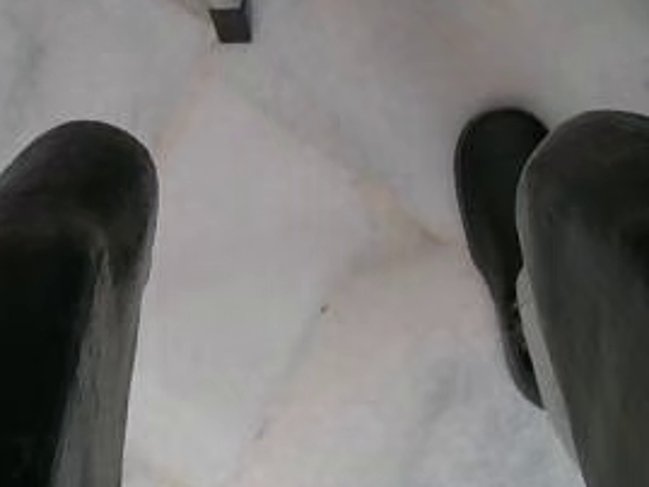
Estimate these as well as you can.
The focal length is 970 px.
the spot at pixel x=317, y=273 camera range (millimeters):
649
camera-to-spot at pixel x=148, y=92 distance (millimeters):
631
farther from lens, the spot at pixel x=254, y=208 or the spot at pixel x=126, y=309:
spot at pixel x=254, y=208
the spot at pixel x=437, y=100 depth (from camera) (millimeters):
620
distance camera to the spot at pixel x=310, y=280 (millimeters):
651
the spot at pixel x=449, y=141 camera range (millimeters):
625
real distance the spot at pixel x=317, y=273 to the spot at pixel x=310, y=280 (millimeters):
7
